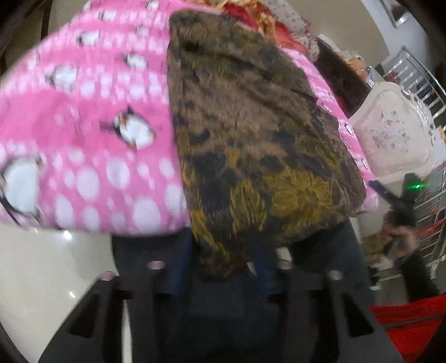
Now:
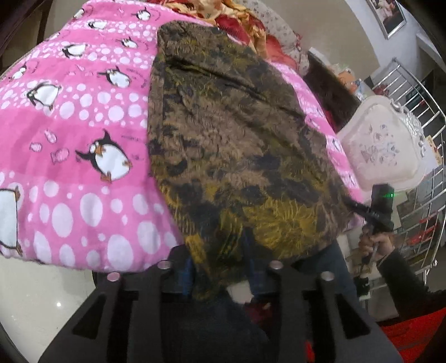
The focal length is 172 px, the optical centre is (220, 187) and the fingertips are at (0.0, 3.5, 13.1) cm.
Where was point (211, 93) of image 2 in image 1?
[226, 74]
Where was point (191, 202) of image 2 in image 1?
[214, 169]
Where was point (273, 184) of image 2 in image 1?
[289, 156]
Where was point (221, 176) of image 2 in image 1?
[241, 146]
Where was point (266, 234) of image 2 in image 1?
[284, 202]
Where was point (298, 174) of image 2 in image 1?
[312, 150]
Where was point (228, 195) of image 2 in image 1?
[248, 163]
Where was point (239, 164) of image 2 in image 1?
[257, 137]
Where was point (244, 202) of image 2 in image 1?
[263, 171]
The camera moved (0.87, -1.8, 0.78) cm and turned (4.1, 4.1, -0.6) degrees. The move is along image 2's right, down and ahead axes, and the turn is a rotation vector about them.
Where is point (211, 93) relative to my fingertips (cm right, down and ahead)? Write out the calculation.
Same point in image 1: (226, 74)
Lens distortion: too large to triangulate
Depth by eye ≈ 24.2 cm
Right of the camera ≈ -1.4 cm
Down from the camera ≈ -14.8 cm
From the fingertips = (right, down, depth) - fingertips = (-1.4, -14.8, 24.2) - (0.0, 3.5, 13.1) = (-1.4, -18.3, 11.1) cm
Would closing now pinch that exact spot? no
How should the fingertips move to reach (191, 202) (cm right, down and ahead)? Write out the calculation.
Same point in image 1: (214, 169)
Lens distortion: small
With the camera's turn undone = (214, 169) rotated by (-4.1, -4.1, 0.6) degrees = (202, 181)
Parallax in y = 181 - 202 = -21 px
Pixels from centre = 181 - 187 = -6 px
Depth = (focal length · move down - pixels from centre · move ahead) / parallax = (172 · (-1.8) - (-6) · 0.78) / (-21) = (-309.6 - (-4.68)) / (-21) = -304.92 / (-21) = 14.5 cm
Right of the camera = (x - centre x) · depth / focal length = (191 - 220) · 14.5 / 172 = -2.4 cm
Down from the camera = (y - centre y) · depth / focal length = (202 - 187) · 14.5 / 172 = 1.3 cm
From the fingertips = (right, down, depth) - fingertips = (-2.4, 1.3, 14.5) - (0.0, 3.5, 13.1) = (-2.4, -2.2, 1.4) cm
Would closing now pinch that exact spot? no
